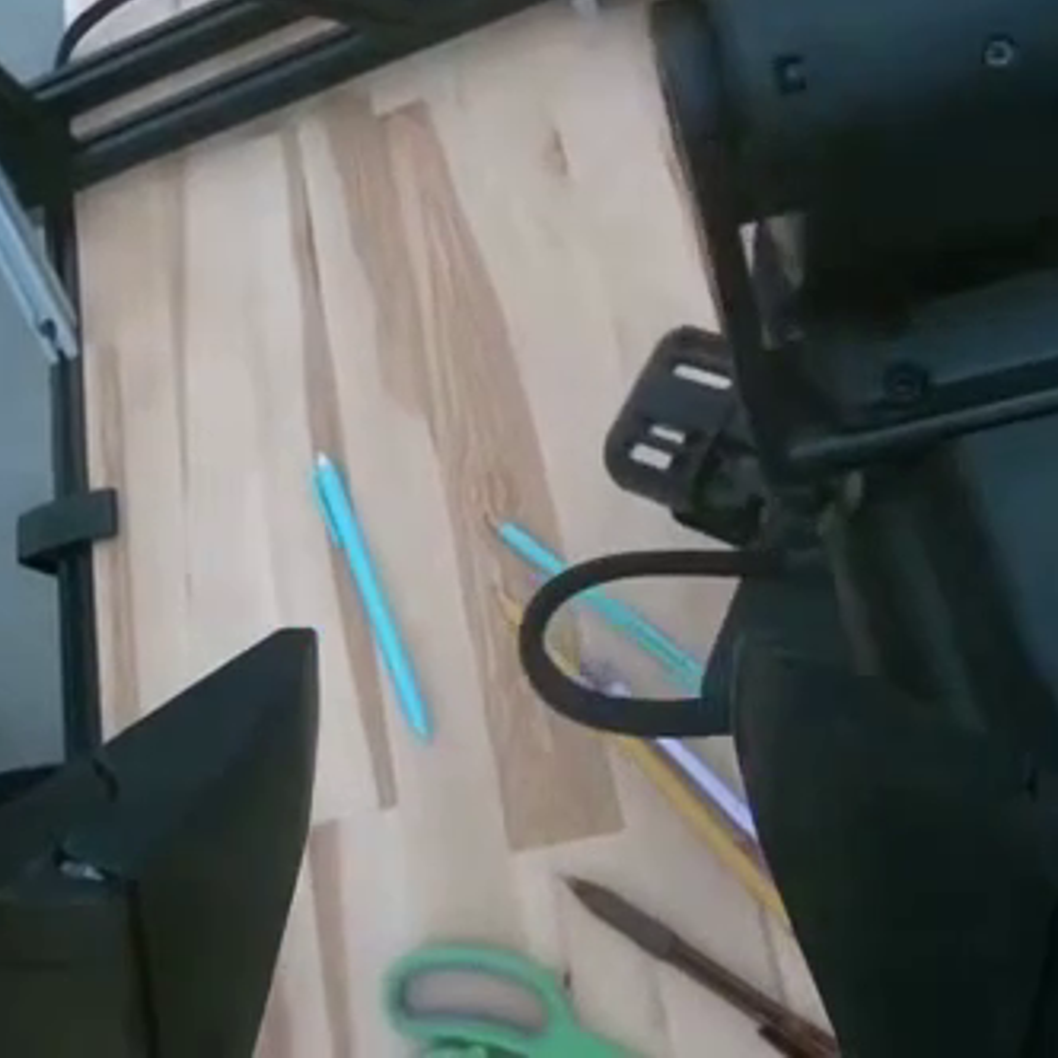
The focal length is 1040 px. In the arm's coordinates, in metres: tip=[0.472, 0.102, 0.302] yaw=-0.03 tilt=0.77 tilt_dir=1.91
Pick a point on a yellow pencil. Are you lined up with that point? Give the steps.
Yellow pencil: pixel (728, 846)
Going straight down, the gripper lands at: (731, 807)
Offset right in the image ≈ -0.002 m
Offset up in the image ≈ -0.014 m
Image right, in the arm's axes = (cos(yaw), sin(yaw)) = (cos(-0.03), sin(-0.03)) = (1.000, -0.030)
Image up, in the arm's axes = (-sin(yaw), cos(yaw)) = (0.030, 1.000)
Move = offset right · image right + offset up · image up = -0.002 · (1.000, -0.030) + (-0.014) · (0.030, 1.000) = (-0.002, -0.014) m
New position = tip + move = (0.472, 0.102) + (-0.002, -0.014) = (0.470, 0.088) m
Length of the move = √((-0.002)² + (-0.014)²) = 0.014 m
Lined up (within 0.02 m)? 0.014 < 0.02, so yes
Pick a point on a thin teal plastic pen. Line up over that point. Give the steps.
Thin teal plastic pen: pixel (333, 495)
Going straight down, the gripper lands at: (731, 807)
Offset right in the image ≈ -0.165 m
Offset up in the image ≈ 0.140 m
Image right, in the arm's axes = (cos(yaw), sin(yaw)) = (cos(-0.03), sin(-0.03)) = (1.000, -0.030)
Image up, in the arm's axes = (-sin(yaw), cos(yaw)) = (0.030, 1.000)
Move = offset right · image right + offset up · image up = -0.165 · (1.000, -0.030) + 0.140 · (0.030, 1.000) = (-0.161, 0.145) m
New position = tip + move = (0.472, 0.102) + (-0.161, 0.145) = (0.311, 0.247) m
Length of the move = √((-0.161)² + 0.145²) = 0.217 m
Lined up before moving (within 0.02 m)? 0.217 ≥ 0.02, so no
